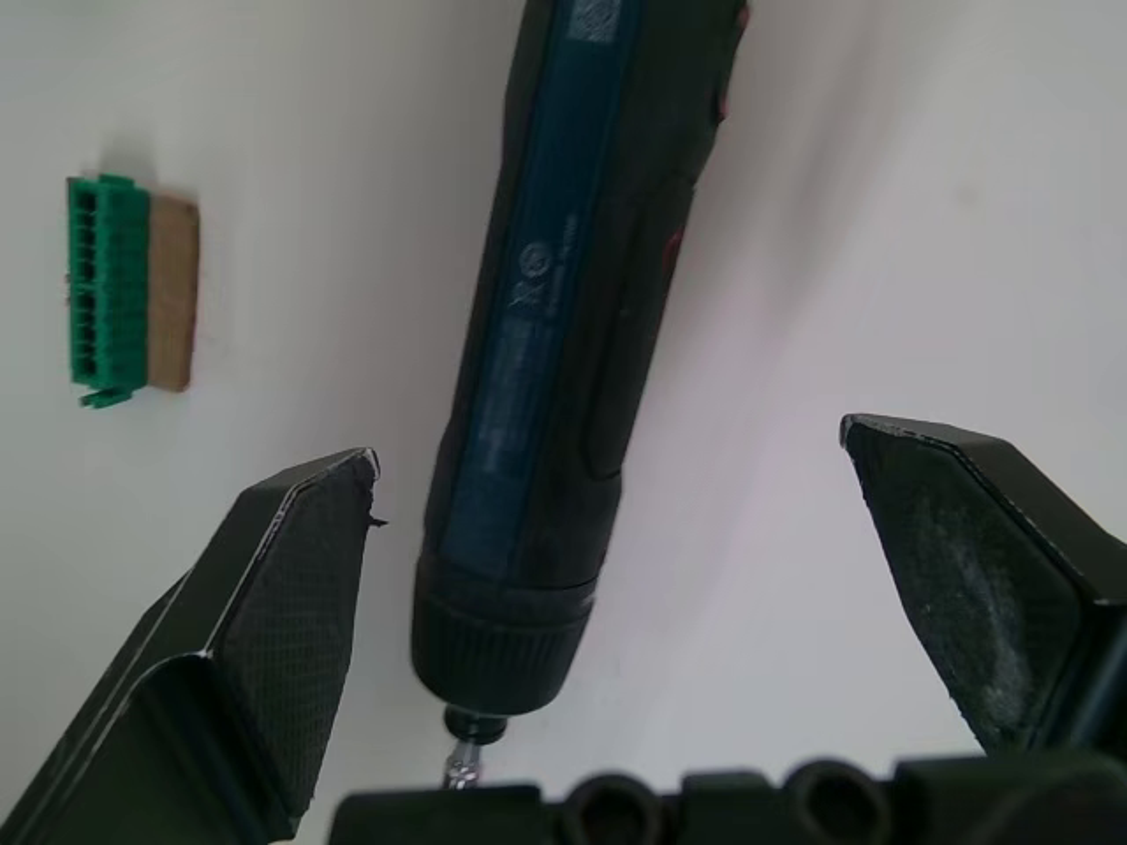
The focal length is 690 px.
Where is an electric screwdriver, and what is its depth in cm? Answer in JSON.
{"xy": [617, 101], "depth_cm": 10.1}
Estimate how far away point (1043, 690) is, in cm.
6.5
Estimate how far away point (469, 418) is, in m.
0.12
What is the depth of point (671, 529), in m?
0.14
